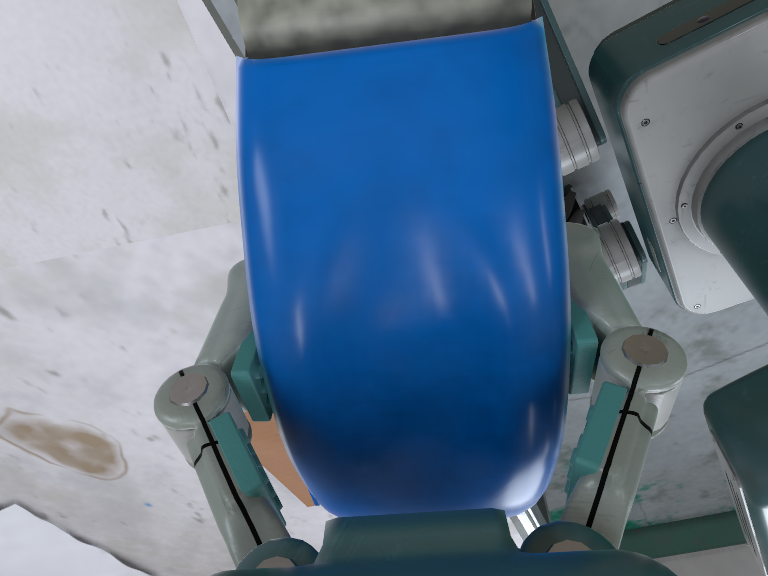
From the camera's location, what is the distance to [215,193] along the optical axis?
1.021 feet

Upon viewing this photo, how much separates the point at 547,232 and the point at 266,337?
0.166 feet

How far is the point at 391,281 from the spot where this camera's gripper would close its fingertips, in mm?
27

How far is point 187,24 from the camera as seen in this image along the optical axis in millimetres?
252

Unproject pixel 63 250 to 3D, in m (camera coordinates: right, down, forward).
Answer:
(-0.196, -0.023, 0.338)

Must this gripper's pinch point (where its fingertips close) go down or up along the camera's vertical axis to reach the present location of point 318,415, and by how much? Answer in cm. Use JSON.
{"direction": "down", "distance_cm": 2.4}

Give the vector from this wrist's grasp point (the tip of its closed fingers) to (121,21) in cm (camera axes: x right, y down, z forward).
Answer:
(-12.5, -12.0, 13.1)

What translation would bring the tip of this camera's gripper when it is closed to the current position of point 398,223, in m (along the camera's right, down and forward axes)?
(-0.003, -0.010, -0.028)

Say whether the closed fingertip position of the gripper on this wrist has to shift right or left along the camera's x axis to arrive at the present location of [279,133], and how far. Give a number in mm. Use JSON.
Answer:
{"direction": "left", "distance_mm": 23}

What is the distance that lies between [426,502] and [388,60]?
0.282ft

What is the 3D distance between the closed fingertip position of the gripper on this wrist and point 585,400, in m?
1.646

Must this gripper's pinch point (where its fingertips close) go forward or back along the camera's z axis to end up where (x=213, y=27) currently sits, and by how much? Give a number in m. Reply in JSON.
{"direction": "forward", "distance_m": 0.133}

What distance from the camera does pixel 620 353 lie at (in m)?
0.088

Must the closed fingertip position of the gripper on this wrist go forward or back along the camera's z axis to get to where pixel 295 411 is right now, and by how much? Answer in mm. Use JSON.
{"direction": "back", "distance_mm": 21}

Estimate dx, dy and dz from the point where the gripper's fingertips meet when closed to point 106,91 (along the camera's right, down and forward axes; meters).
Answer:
(-0.142, -0.096, 0.152)

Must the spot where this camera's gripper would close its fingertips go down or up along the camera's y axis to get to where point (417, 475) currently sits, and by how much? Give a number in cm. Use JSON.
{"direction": "down", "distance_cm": 3.9}

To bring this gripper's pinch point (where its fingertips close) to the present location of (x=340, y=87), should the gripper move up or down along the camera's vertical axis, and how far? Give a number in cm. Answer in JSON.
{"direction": "up", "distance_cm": 3.3}

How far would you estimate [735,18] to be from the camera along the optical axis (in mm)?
514

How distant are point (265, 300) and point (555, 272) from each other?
49 millimetres

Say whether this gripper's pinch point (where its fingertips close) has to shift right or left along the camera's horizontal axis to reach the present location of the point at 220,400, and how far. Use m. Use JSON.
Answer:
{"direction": "left", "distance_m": 0.033}
